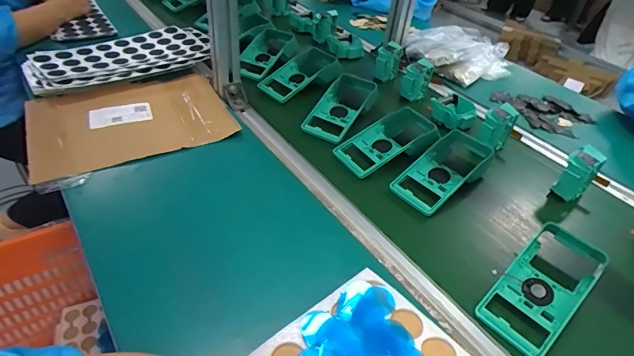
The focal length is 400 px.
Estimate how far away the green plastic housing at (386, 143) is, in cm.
68.5
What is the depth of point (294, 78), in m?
0.833
